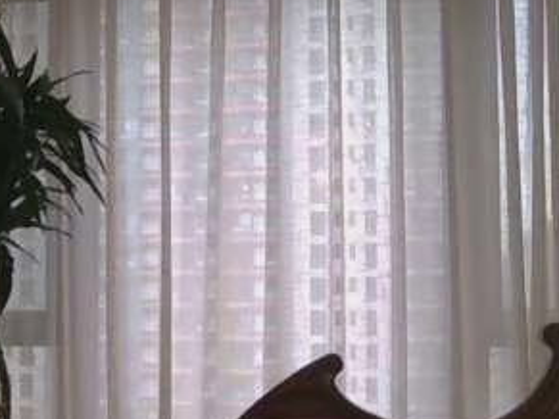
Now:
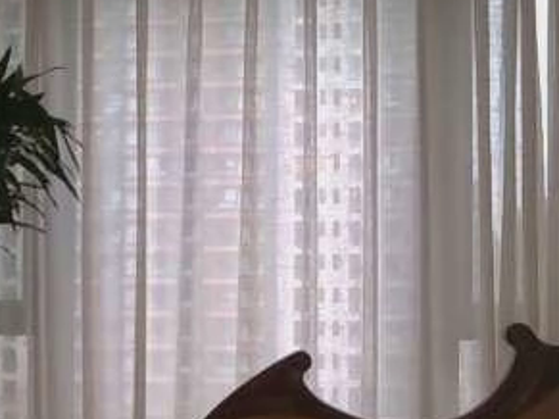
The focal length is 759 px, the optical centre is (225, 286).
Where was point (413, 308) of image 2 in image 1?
[443, 314]
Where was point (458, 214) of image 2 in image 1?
[486, 218]
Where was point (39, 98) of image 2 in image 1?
[65, 102]
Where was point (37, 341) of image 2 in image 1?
[61, 351]
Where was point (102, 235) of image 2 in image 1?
[127, 244]
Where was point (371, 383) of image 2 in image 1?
[401, 391]
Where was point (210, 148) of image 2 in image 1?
[234, 156]
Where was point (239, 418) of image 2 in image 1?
out of view
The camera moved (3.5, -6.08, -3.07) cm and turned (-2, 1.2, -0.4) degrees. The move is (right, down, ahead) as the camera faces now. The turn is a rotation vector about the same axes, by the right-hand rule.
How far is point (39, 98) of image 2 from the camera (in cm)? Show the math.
In image 1: (65, 102)
Lens distortion: small
Without the rotation = (65, 102) rotated by (2, -1.2, 0.4) degrees = (48, 72)
Shift in y = 72 − 98 = -26 px
Pixels from centre = 72 − 286 = -214 px
Depth = (focal length × move down − pixels from centre × move ahead) ÷ shift = (759 × (-6.08) − (-214) × (-3.07)) ÷ (-26) = (-4614.72 − 656.98) ÷ (-26) = -5271.7 ÷ (-26) = 202.8 cm
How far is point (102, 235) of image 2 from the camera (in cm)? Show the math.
In image 1: (127, 244)
Lens distortion: small
Without the rotation = (127, 244) rotated by (2, -1.2, 0.4) degrees = (111, 216)
Shift in y = 216 − 235 = -19 px
Pixels from centre = 216 − 286 = -70 px
Depth = (focal length × move down − pixels from centre × move ahead) ÷ shift = (759 × (-6.08) − (-70) × (-3.07)) ÷ (-19) = (-4614.72 − 214.9) ÷ (-19) = -4829.62 ÷ (-19) = 254.2 cm
